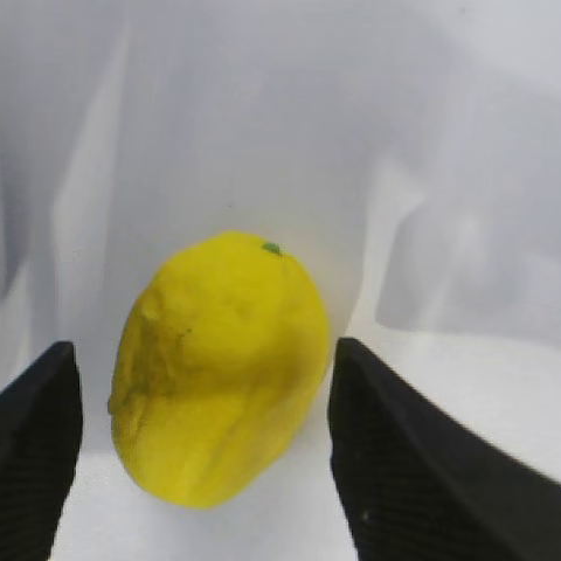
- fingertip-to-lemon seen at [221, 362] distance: 0.006 m
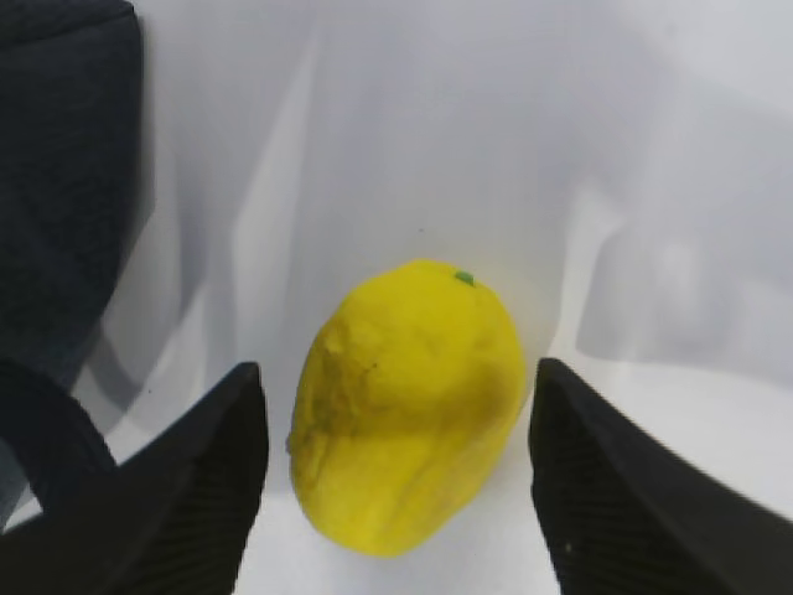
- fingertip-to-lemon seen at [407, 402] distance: 0.003 m
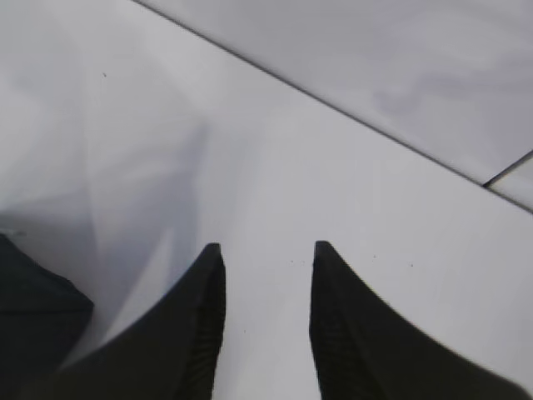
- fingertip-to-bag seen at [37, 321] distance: 0.183 m
